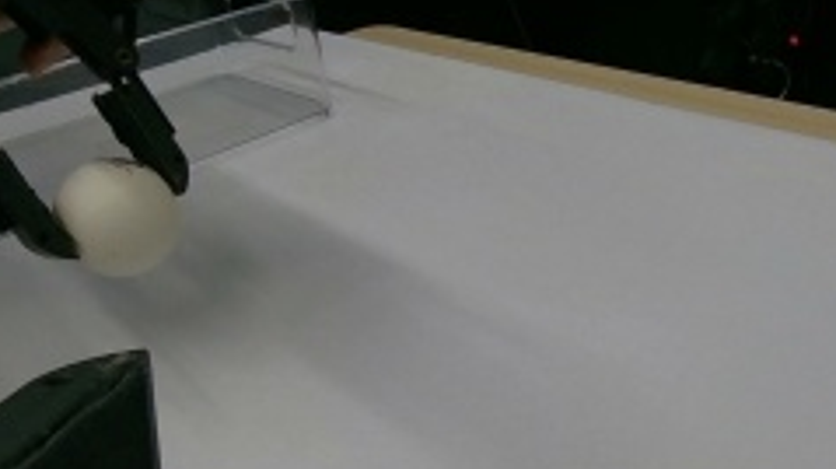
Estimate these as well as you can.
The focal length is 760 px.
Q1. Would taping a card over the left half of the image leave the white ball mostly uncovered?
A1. no

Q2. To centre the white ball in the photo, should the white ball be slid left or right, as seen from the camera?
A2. right

